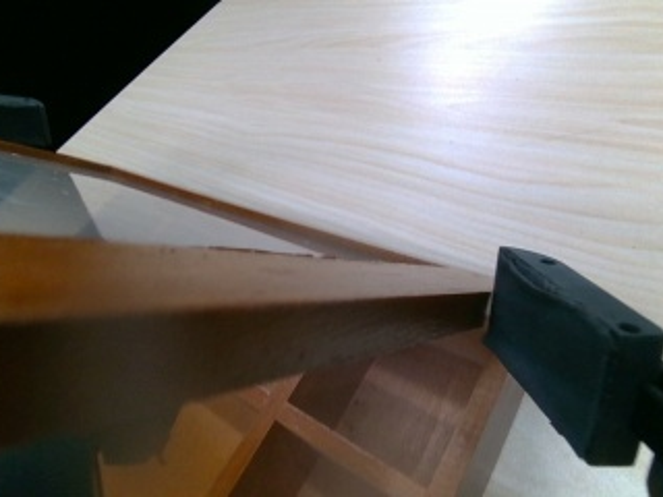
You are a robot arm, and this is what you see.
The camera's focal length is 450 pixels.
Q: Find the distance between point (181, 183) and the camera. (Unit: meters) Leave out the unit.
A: 0.370
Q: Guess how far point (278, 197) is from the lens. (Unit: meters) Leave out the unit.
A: 0.316
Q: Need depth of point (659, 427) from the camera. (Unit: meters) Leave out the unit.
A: 0.067
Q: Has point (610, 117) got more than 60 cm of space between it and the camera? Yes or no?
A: no
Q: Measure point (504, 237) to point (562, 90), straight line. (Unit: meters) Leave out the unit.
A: 0.118
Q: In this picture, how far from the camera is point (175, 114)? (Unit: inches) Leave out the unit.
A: 17.7
